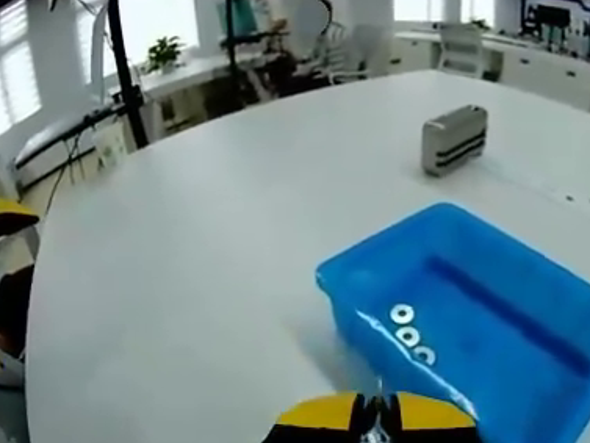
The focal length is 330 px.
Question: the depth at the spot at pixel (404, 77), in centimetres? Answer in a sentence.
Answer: The camera is separated from the spot at pixel (404, 77) by 88.3 centimetres.

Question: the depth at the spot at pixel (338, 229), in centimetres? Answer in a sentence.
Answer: The camera is separated from the spot at pixel (338, 229) by 31.0 centimetres.

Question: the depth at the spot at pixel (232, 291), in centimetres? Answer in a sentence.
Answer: The camera is separated from the spot at pixel (232, 291) by 26.6 centimetres.

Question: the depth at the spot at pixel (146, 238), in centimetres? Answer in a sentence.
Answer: The camera is separated from the spot at pixel (146, 238) by 35.6 centimetres.

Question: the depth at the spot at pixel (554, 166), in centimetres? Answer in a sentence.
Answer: The camera is separated from the spot at pixel (554, 166) by 35.2 centimetres.

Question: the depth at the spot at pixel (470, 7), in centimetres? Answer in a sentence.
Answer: The camera is separated from the spot at pixel (470, 7) by 460.9 centimetres.

